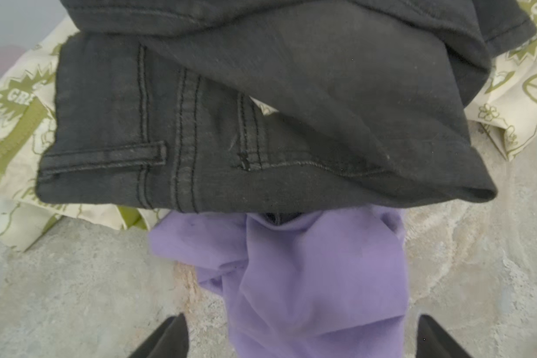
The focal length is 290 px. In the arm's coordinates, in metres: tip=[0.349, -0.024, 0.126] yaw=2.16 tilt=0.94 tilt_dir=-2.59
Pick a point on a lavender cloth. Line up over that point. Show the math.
Lavender cloth: pixel (310, 279)
Spot straight below the gripper: (291, 329)
Gap right in the image ≈ 0.010 m
Gap up in the image ≈ 0.021 m
Image right, in the arm's axes = (cos(yaw), sin(yaw)) = (cos(2.16), sin(2.16)) = (-0.556, 0.831)
Image up, in the arm's axes = (-sin(yaw), cos(yaw)) = (-0.831, -0.556)
Move = gap right * image right + gap up * image up = 0.010 * (-0.556, 0.831) + 0.021 * (-0.831, -0.556) = (-0.023, -0.003) m
Target = tip + move = (0.349, -0.024) + (-0.023, -0.003) = (0.326, -0.027) m
Length of the move = sqrt((-0.023)^2 + (-0.003)^2) = 0.023 m
Lined up to begin with (within 0.02 m)? 0.023 >= 0.02, so no
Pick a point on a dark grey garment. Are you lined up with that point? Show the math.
Dark grey garment: pixel (339, 8)
Spot straight below the gripper: (291, 329)
Gap right in the image ≈ 0.025 m
Gap up in the image ≈ 0.153 m
Image right, in the arm's axes = (cos(yaw), sin(yaw)) = (cos(2.16), sin(2.16)) = (-0.556, 0.831)
Image up, in the arm's axes = (-sin(yaw), cos(yaw)) = (-0.831, -0.556)
Move = gap right * image right + gap up * image up = 0.025 * (-0.556, 0.831) + 0.153 * (-0.831, -0.556) = (-0.141, -0.064) m
Target = tip + move = (0.349, -0.024) + (-0.141, -0.064) = (0.208, -0.088) m
Length of the move = sqrt((-0.141)^2 + (-0.064)^2) = 0.155 m
Lined up (within 0.02 m)? 0.155 >= 0.02, so no
